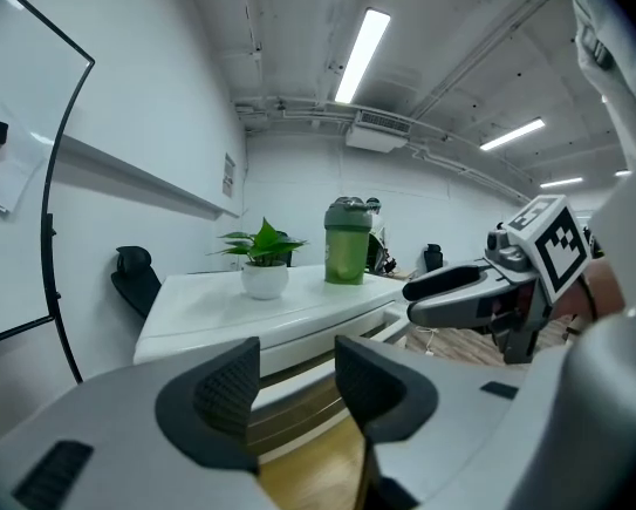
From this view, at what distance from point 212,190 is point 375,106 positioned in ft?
9.160

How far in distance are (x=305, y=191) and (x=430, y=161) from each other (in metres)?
2.605

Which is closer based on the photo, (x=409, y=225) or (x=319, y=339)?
(x=319, y=339)

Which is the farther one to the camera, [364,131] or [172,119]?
[364,131]

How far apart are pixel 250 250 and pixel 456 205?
15.917ft

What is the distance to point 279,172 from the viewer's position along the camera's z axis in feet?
9.927

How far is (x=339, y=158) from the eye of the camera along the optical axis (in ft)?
10.296

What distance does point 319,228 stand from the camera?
10.517 ft

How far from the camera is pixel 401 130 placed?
2.284 meters

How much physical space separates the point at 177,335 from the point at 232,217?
9.962 feet

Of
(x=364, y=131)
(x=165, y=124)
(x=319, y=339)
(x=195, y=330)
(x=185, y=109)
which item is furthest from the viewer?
(x=364, y=131)

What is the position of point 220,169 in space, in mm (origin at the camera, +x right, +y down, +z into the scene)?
(-1229, -1108, 1917)

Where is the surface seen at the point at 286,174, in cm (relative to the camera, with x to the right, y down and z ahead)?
(-56.4, -150.2, 304.3)

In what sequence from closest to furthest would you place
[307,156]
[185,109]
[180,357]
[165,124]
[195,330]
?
[180,357] → [195,330] → [165,124] → [185,109] → [307,156]

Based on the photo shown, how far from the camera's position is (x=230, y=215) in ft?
8.645

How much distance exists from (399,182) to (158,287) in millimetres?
4064

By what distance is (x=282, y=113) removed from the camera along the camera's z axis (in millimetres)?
2299

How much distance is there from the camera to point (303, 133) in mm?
2946

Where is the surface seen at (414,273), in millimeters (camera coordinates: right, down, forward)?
(1349, 265, 2356)

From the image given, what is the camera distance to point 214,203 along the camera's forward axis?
185.6 cm

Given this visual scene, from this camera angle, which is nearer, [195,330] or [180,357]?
[180,357]

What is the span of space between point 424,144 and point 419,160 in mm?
729

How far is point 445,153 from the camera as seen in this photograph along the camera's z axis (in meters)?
2.890
